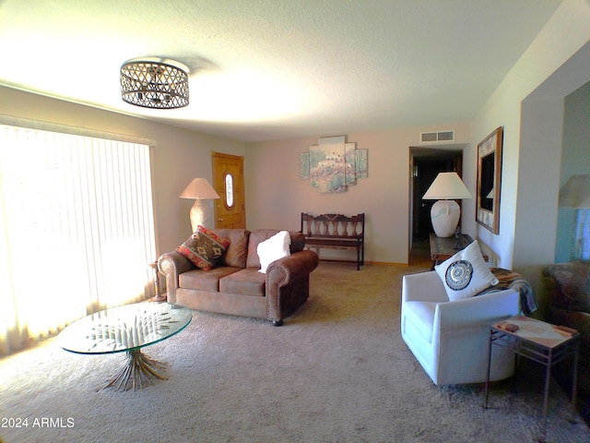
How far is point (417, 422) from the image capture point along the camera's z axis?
1832mm

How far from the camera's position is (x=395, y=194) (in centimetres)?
547

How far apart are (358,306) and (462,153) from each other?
4.17 meters

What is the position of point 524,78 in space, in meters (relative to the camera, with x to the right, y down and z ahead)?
(1.77, -1.10, 2.40)

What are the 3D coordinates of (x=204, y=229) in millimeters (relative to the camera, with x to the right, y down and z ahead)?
(-1179, 102, 4039)

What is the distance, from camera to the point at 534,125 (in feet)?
7.93

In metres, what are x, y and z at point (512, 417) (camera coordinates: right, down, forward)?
(1.28, 1.16, 1.84)

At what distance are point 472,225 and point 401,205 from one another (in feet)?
3.93

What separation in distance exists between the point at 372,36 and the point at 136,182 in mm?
3340

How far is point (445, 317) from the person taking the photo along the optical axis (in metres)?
1.99

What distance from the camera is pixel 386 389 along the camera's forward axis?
2145 mm

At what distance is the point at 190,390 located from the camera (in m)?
2.17

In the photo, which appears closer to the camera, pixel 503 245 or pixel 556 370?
pixel 556 370

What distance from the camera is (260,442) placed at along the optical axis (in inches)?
67.3

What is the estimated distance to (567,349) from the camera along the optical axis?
5.65 feet

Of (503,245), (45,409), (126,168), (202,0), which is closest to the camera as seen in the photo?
(202,0)

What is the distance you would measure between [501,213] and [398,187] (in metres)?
2.58

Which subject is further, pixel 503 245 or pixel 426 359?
pixel 503 245

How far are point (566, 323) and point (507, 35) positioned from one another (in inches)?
80.4

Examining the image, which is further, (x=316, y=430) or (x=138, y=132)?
(x=138, y=132)

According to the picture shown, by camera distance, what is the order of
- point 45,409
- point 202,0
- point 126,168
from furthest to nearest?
point 126,168, point 45,409, point 202,0

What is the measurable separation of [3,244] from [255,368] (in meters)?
2.49

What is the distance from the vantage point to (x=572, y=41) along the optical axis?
5.59 ft
